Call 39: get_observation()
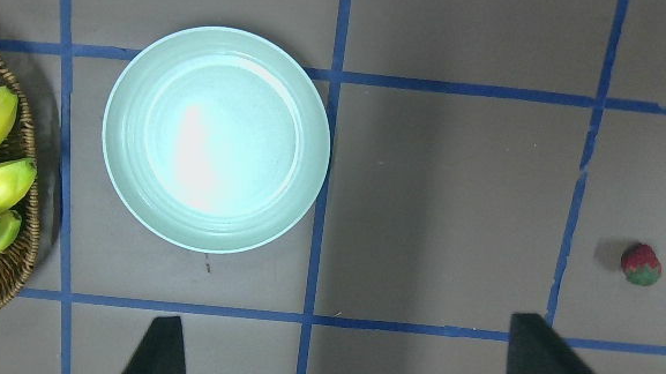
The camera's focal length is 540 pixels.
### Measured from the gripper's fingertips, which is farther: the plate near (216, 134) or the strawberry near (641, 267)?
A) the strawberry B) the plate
A

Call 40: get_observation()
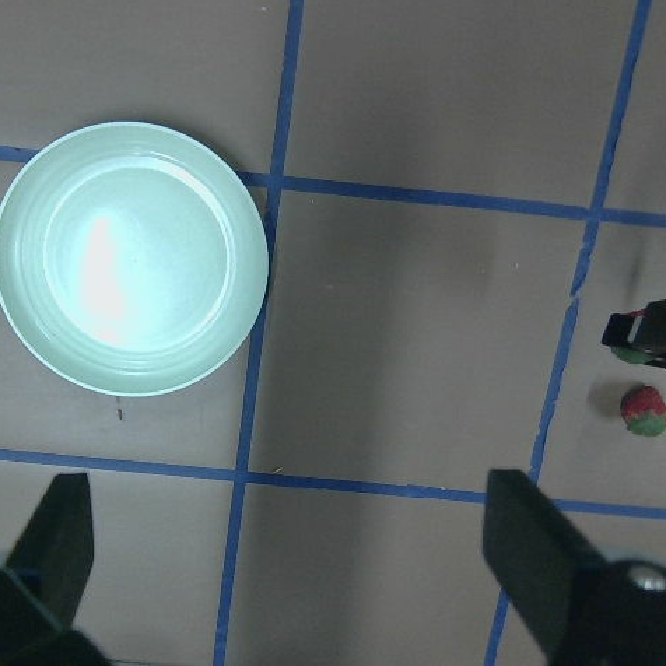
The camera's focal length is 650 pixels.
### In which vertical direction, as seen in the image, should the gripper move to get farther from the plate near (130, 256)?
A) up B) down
B

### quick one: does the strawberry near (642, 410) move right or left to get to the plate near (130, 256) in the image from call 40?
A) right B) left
B

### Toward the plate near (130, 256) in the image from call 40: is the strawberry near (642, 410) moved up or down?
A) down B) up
B

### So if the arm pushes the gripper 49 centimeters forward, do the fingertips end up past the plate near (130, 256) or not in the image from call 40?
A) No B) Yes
B

